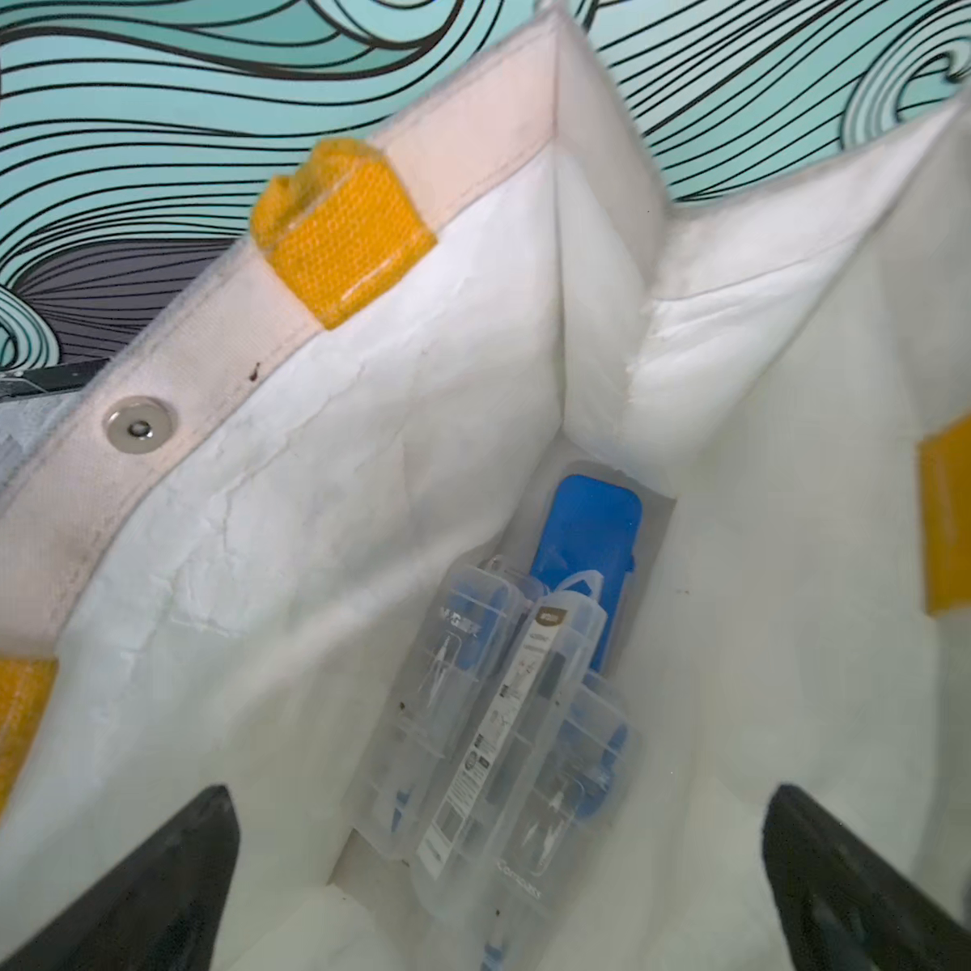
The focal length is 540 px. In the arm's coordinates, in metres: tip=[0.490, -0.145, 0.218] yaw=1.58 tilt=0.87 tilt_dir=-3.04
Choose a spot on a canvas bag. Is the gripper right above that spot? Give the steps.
Canvas bag: at (748, 341)
Spot straight below the gripper: (532, 768)
Error right in the picture ≈ 0.072 m
Error up in the picture ≈ 0.113 m
Picture right, in the arm's axes = (cos(yaw), sin(yaw)) = (cos(1.58), sin(1.58)) = (-0.009, 1.000)
Picture up, in the arm's axes = (-sin(yaw), cos(yaw)) = (-1.000, -0.009)
Move = error right × picture right + error up × picture up = 0.072 × (-0.009, 1.000) + 0.113 × (-1.000, -0.009) = (-0.114, 0.071) m
New position = tip + move = (0.490, -0.145) + (-0.114, 0.071) = (0.376, -0.074) m
Length of the move = √((-0.114)² + 0.071²) = 0.134 m
Lined up (within 0.02 m)? 0.134 ≥ 0.02, so no
